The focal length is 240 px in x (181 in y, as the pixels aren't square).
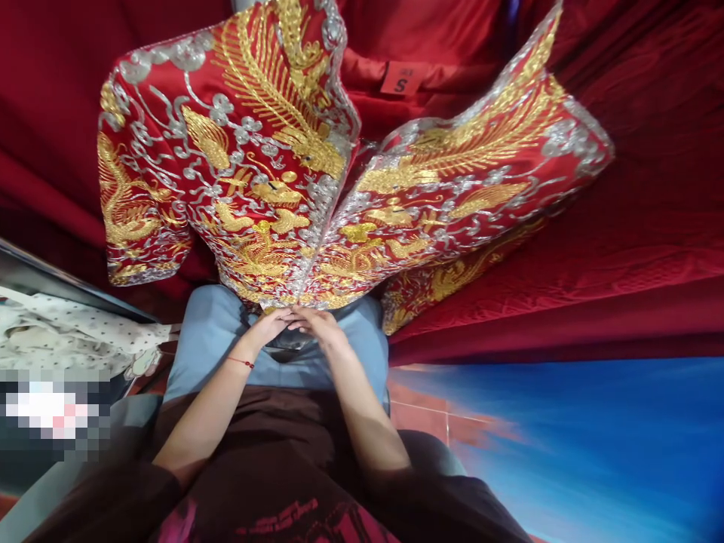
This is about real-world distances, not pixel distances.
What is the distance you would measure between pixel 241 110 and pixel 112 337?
1.507ft

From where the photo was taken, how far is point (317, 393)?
1.356 ft

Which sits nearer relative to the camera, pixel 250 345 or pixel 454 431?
pixel 250 345

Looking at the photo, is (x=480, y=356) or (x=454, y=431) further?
(x=454, y=431)

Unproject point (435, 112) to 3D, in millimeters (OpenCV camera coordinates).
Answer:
(46, -144, 187)

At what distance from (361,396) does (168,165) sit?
0.441 m

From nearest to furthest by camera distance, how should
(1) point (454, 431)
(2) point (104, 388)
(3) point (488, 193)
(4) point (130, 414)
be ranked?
(3) point (488, 193) < (4) point (130, 414) < (2) point (104, 388) < (1) point (454, 431)

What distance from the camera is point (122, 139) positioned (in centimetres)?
16.5

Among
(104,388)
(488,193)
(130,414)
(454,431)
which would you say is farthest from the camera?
(454,431)

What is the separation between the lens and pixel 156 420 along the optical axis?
30.0 centimetres

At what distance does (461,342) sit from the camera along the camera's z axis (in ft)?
1.319

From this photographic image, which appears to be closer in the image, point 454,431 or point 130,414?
point 130,414

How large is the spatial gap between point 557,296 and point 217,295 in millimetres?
533

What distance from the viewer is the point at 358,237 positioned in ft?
1.051

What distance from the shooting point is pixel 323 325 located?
388 mm

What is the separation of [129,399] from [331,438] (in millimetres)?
334

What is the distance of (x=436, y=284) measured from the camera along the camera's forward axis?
0.444 meters

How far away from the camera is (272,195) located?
0.218m

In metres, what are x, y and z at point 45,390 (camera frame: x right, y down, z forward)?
(-0.592, 0.309, 0.292)

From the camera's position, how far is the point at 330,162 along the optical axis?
180 millimetres

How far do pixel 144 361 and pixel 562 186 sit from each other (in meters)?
0.719

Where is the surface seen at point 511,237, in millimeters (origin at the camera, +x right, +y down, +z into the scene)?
(164, -52, 348)

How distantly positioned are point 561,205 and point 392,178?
0.185m
